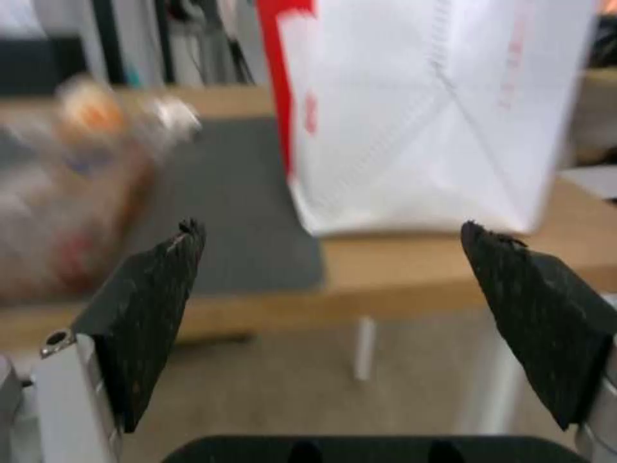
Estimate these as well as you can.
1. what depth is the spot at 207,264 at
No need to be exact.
about 26 centimeters
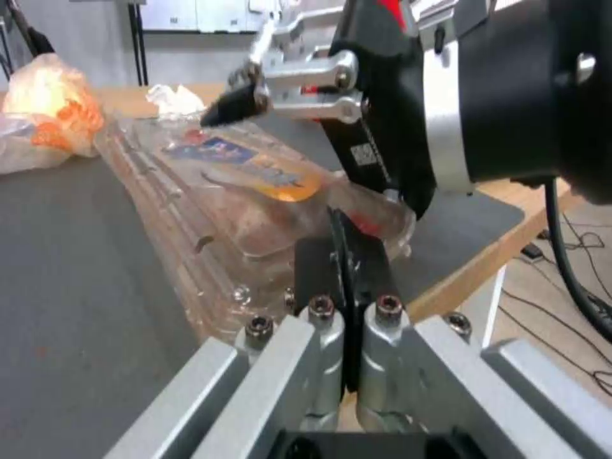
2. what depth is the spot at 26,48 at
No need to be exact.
about 179 centimeters
